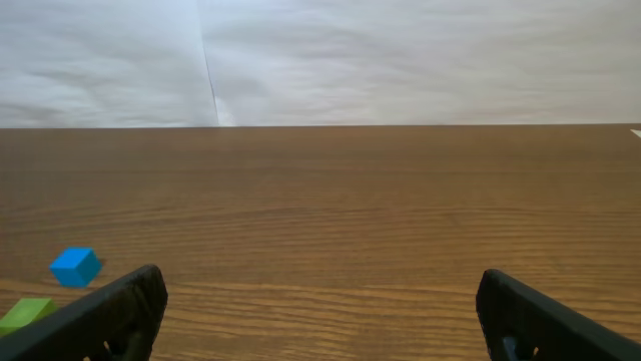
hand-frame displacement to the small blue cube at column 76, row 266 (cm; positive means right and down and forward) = -23.4, 14.2, 15.8
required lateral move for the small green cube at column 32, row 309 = left
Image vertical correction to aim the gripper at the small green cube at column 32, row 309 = down
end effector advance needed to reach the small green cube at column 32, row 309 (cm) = 10.8
